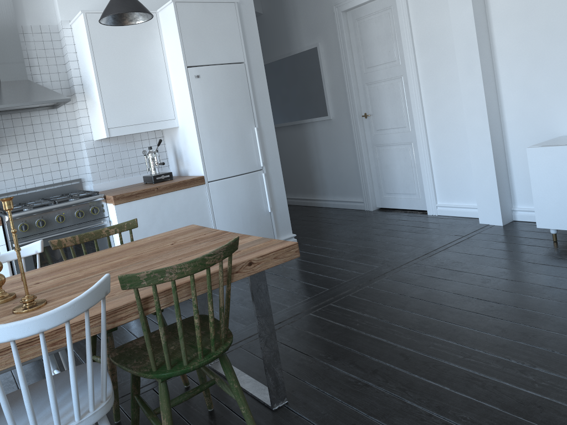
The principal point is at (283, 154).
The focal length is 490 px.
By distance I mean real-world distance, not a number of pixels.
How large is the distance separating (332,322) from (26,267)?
2.24m

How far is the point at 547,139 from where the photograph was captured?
4.03 m

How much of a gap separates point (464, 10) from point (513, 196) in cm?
169

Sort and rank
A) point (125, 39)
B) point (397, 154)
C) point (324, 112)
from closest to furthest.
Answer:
point (125, 39), point (397, 154), point (324, 112)

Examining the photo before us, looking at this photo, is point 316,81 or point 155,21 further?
point 316,81

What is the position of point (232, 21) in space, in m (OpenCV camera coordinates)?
(-0.46, -1.19, 4.38)

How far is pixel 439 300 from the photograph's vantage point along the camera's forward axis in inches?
116

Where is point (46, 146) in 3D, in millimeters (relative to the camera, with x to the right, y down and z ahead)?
(-2049, -65, 4220)

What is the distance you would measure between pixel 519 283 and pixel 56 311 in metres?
2.69

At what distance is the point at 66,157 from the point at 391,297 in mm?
3008

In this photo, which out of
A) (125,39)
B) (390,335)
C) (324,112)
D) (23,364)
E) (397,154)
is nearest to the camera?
(23,364)

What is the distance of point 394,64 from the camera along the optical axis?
524 centimetres

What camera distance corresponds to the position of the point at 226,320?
186 cm

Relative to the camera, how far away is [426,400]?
6.56ft

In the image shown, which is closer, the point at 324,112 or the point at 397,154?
the point at 397,154

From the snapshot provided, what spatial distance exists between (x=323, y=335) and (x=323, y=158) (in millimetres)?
3762

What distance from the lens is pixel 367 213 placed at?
223 inches

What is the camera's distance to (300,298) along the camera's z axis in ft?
11.0

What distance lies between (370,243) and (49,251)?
2661 mm

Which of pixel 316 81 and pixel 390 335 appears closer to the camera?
pixel 390 335

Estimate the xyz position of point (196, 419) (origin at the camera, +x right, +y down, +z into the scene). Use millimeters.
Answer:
(-384, 1165, 2145)

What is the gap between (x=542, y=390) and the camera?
6.36ft

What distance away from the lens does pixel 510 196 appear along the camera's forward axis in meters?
4.37
